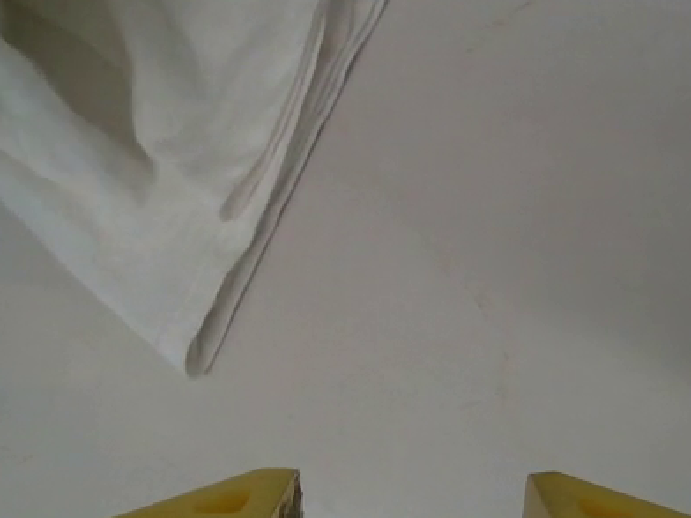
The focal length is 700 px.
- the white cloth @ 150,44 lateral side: left
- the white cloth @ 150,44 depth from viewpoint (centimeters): 29.4
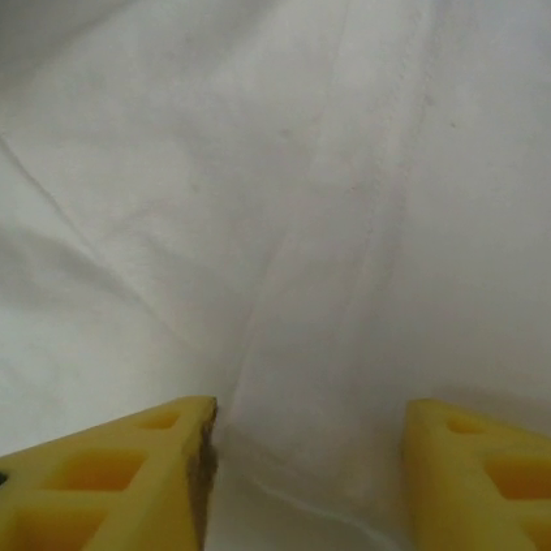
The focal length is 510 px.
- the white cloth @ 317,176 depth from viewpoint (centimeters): 11.3
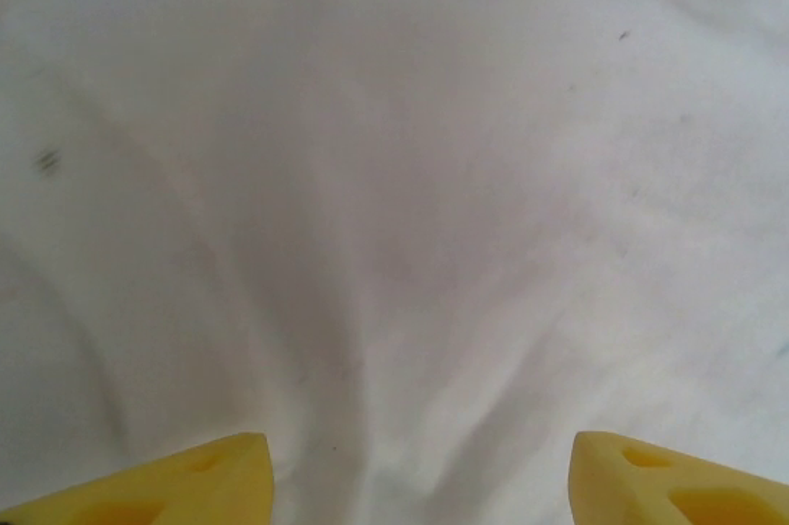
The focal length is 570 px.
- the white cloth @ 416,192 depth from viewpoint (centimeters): 12.0
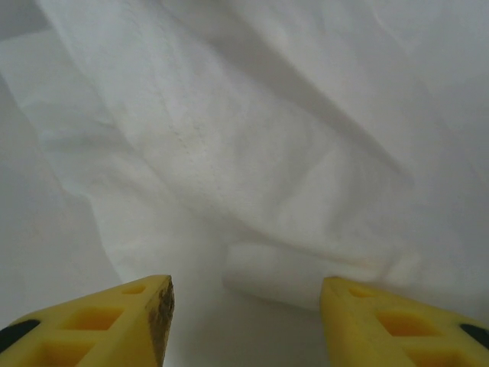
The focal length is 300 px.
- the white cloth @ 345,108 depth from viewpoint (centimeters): 13.7
